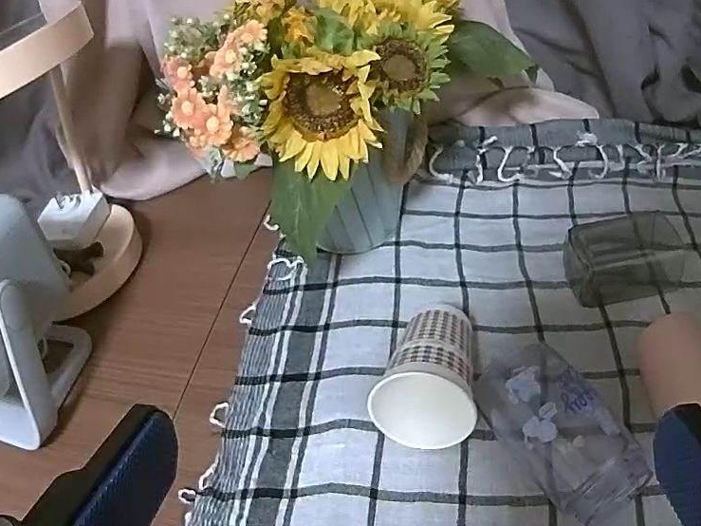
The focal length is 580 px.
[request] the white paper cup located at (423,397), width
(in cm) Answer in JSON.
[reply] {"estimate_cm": 6.1}
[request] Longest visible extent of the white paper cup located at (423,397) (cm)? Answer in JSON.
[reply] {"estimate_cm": 9.8}
